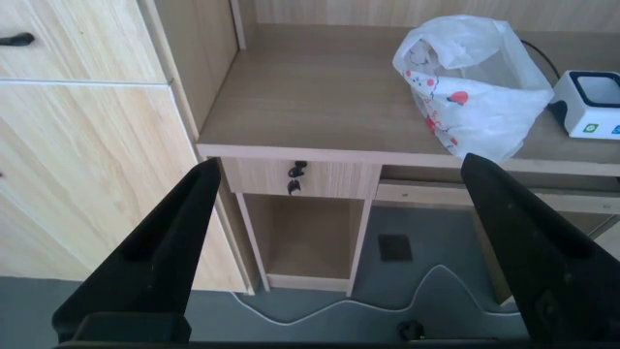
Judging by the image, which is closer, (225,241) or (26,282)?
(225,241)

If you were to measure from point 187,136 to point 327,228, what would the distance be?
1.938 ft

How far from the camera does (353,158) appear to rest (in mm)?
493

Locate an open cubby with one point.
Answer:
[310, 237]

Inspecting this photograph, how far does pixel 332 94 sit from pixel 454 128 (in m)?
0.215

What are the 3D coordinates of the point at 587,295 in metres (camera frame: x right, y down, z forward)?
(0.061, 0.025, 0.070)

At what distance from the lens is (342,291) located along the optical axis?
957 mm

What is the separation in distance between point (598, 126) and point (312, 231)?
0.686 metres

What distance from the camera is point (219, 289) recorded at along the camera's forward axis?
874mm

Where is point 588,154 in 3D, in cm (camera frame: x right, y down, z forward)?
(42.5, -4.1, 49.0)

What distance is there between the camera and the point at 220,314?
917 millimetres

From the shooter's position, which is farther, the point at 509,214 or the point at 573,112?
the point at 573,112

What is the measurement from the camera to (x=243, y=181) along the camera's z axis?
1.846ft

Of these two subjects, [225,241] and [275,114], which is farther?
[225,241]

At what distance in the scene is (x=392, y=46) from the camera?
680mm

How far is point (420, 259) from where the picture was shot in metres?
1.013

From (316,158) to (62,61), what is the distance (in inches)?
13.82

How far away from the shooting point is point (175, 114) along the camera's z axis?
45.0cm
